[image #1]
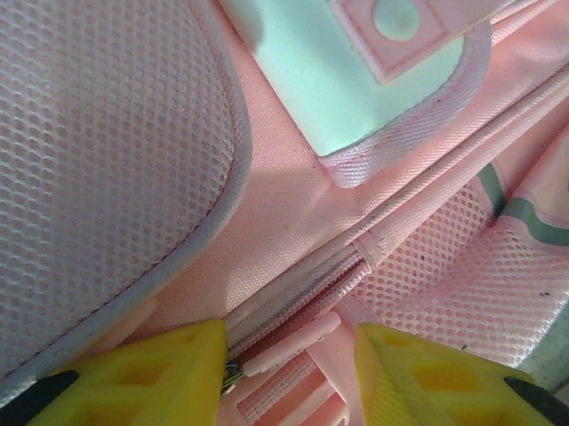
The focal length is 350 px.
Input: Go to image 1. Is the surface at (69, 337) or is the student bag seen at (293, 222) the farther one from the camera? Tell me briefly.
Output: The student bag seen at (293, 222) is further.
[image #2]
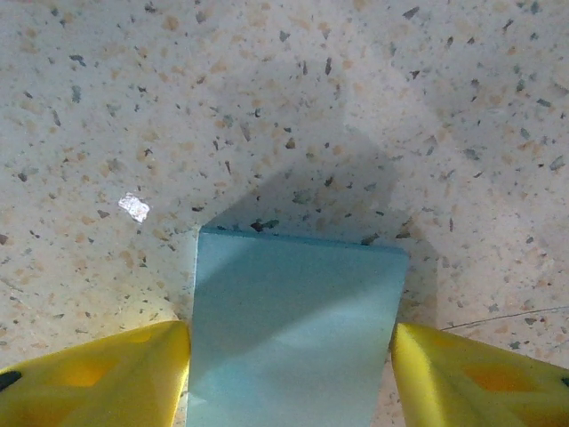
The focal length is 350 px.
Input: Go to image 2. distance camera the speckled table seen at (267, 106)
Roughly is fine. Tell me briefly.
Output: 3 inches or so.
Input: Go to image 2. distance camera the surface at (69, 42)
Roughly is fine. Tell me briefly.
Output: Approximately 3 inches.
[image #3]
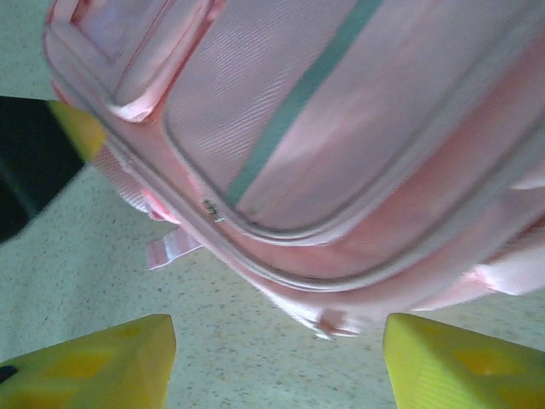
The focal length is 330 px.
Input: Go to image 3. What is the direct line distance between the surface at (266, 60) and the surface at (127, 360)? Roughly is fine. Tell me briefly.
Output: Roughly 6 inches in a straight line.
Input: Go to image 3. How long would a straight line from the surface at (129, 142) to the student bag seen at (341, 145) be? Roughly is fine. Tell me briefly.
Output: Approximately 6 inches.
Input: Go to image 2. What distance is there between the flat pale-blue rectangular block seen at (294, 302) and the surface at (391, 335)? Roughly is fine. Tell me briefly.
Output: Somewhere around 1 inch.
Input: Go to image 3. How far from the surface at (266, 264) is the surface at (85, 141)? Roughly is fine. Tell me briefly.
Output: My estimate is 5 inches.
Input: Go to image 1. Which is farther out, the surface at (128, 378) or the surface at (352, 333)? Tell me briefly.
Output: The surface at (352, 333), it's more distant.
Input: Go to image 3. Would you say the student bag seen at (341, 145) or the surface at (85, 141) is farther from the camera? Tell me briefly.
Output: I think the surface at (85, 141).
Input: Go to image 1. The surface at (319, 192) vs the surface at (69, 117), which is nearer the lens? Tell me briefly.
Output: Pretty sure it's the surface at (69, 117).
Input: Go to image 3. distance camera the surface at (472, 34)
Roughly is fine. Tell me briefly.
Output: It's about 5 inches away.
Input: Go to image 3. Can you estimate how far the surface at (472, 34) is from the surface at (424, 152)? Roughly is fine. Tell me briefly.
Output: Estimated: 2 inches.
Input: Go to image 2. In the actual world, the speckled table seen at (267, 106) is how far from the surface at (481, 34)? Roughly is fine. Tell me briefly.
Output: About 2 inches, straight-line.
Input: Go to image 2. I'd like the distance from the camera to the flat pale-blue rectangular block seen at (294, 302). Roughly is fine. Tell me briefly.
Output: Approximately 3 inches.
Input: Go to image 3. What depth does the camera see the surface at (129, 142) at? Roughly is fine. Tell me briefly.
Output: Estimated at 9 inches.
